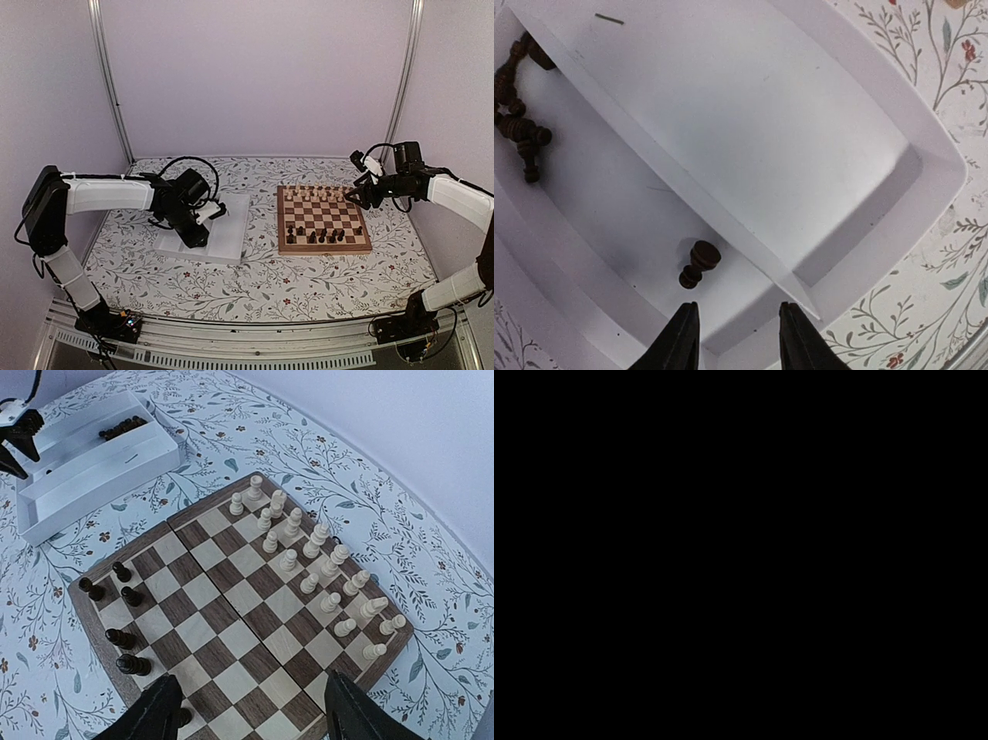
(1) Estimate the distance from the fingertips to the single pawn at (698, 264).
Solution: Approximately 4.4 centimeters.
